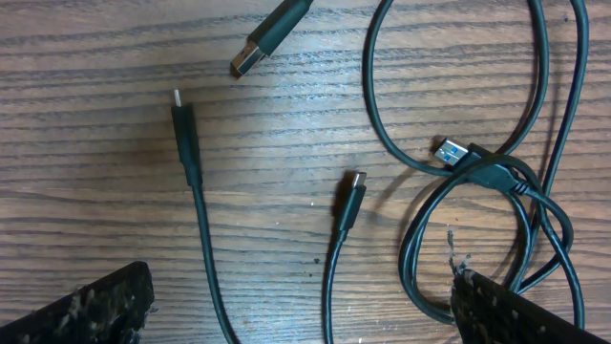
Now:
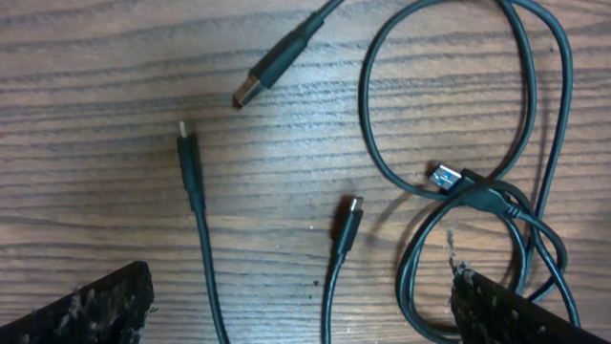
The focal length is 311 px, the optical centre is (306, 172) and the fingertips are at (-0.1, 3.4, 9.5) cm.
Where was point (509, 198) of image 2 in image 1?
[517, 174]
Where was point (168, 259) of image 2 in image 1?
[164, 235]
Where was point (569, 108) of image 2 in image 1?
[582, 81]
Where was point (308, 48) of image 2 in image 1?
[310, 14]
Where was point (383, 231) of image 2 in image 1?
[385, 208]
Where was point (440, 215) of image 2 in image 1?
[444, 193]
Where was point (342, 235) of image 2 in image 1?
[343, 214]
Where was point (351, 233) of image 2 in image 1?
[353, 212]
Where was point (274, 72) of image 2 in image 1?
[274, 37]
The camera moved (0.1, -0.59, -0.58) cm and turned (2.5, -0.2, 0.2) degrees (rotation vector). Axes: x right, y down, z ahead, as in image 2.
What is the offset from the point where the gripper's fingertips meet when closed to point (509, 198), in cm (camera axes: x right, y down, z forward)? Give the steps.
Match in image 1: (517, 174)
Lens distortion: small
With the camera's turn undone = (517, 174) rotated by (-2.5, 0.2, -0.2) degrees = (519, 187)
Shift in y = 187 − 198 = -11 px
Pixels from centre = 187 − 172 = 15 px
Depth = (focal length × move down − pixels from centre × move ahead) ÷ shift = (311 × (-0.59) − 15 × (-0.58)) ÷ (-11) = (-183.49 − (-8.7)) ÷ (-11) = -174.79 ÷ (-11) = 15.9 cm
Right of the camera = (x − centre x) × depth ÷ focal length = (509 − 306) × 15.9 ÷ 311 = 10.4 cm
Down from the camera = (y − centre y) × depth ÷ focal length = (198 − 172) × 15.9 ÷ 311 = 1.3 cm
Offset = (right, down, depth) − fingertips = (10.4, 1.3, 15.9) − (-0.1, 3.4, 9.5) = (10.5, -2.1, 6.4) cm
If I closed now, would that point be between the fingertips? no
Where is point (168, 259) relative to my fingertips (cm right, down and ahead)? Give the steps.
Match in image 1: (164, 235)
Lens distortion: small
With the camera's turn undone = (164, 235) rotated by (-2.5, 0.2, -0.2) degrees = (164, 250)
Shift in y = 250 − 259 = -9 px, too small to triangulate
Estimated depth ≈ 14.6 cm
Right of the camera = (x − centre x) × depth ÷ focal length = (168 − 306) × 14.6 ÷ 311 = -6.5 cm
Down from the camera = (y − centre y) × depth ÷ focal length = (259 − 172) × 14.6 ÷ 311 = 4.1 cm
Offset = (right, down, depth) − fingertips = (-6.5, 4.1, 14.6) − (-0.1, 3.4, 9.5) = (-6.4, 0.7, 5.1) cm
If I closed now, would that point be between the fingertips? no
